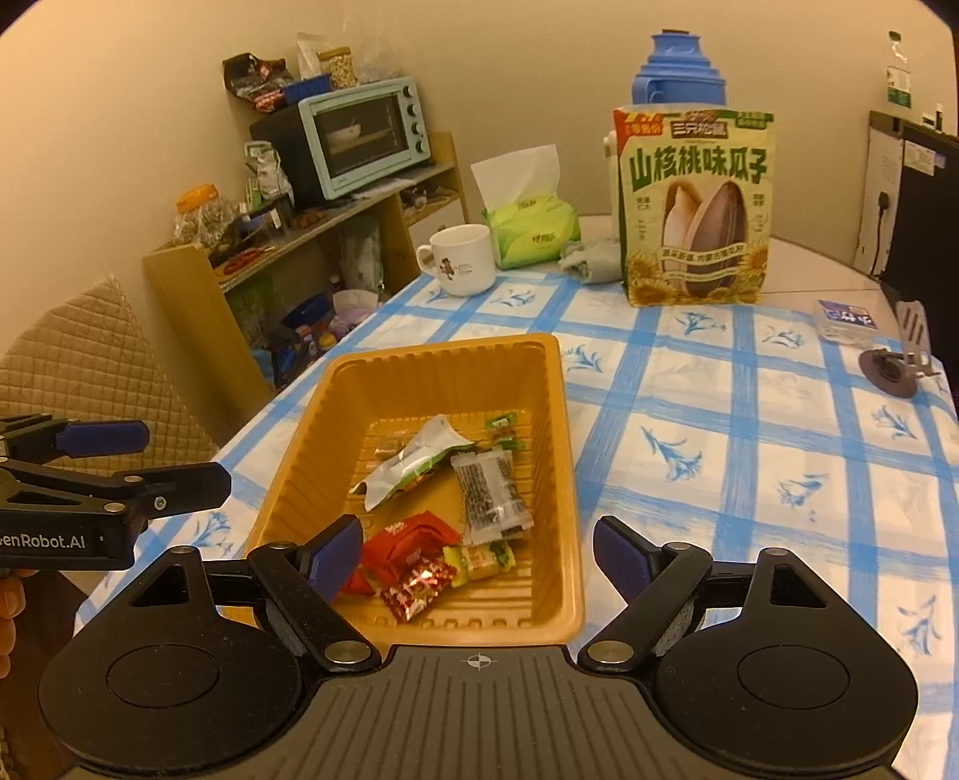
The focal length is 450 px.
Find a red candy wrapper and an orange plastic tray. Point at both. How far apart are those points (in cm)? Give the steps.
Red candy wrapper: pixel (431, 575), depth ≈ 28.2 cm
Orange plastic tray: pixel (371, 399), depth ≈ 42.5 cm
Offset across the image ≈ 14.1 cm
Depth offset = 42.5 − 28.2 = 14.3 cm
Distance = √(offset across the image² + depth offset²) = √(14.1² + 14.3²) = 20.1 cm
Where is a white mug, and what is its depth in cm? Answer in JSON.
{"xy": [457, 255], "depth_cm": 56.1}
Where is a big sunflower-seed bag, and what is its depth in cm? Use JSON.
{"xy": [694, 169], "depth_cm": 39.2}
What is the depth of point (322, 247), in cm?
137.2
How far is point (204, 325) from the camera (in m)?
0.876
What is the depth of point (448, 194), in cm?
130.5
